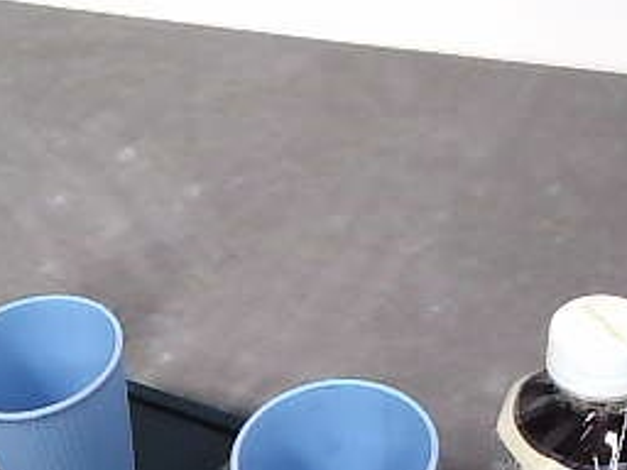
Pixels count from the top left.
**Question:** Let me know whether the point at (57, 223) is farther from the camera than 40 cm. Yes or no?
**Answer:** Yes

